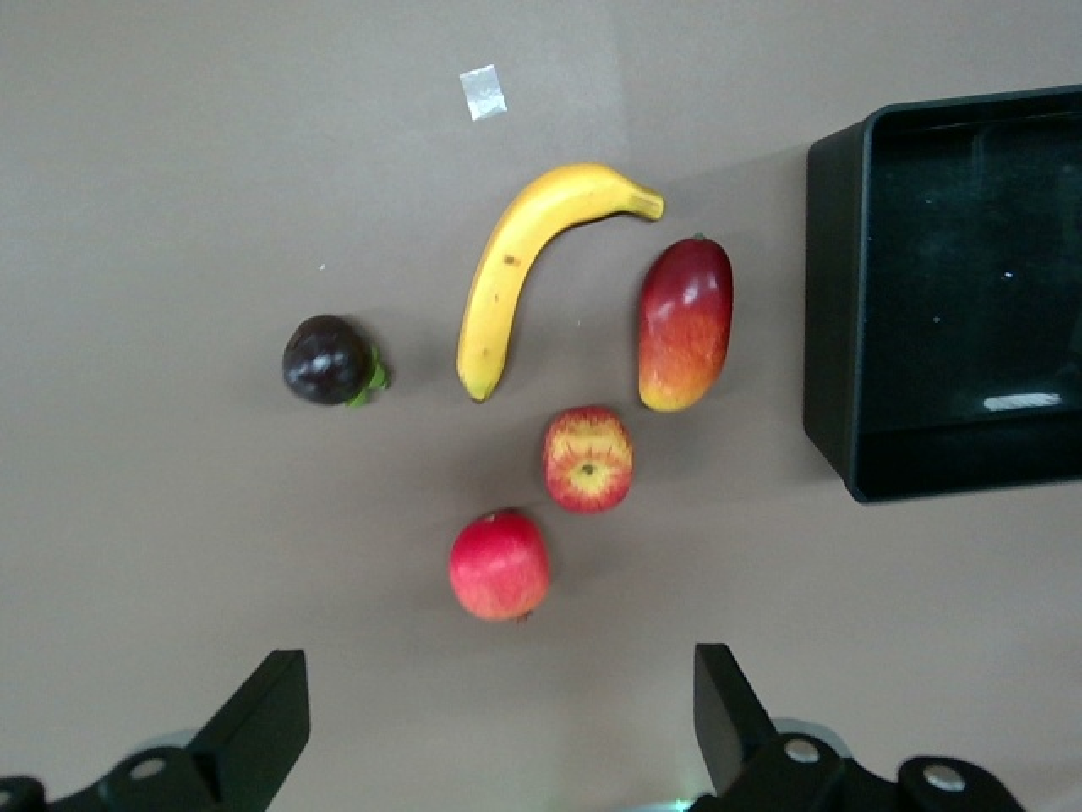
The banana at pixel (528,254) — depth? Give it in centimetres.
Approximately 43.3 centimetres
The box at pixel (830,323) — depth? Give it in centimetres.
Approximately 43.9 centimetres
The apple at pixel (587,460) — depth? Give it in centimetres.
Approximately 45.1 centimetres
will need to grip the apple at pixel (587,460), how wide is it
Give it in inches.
Approximately 2.4 inches
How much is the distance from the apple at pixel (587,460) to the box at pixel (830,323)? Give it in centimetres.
Approximately 18.8 centimetres
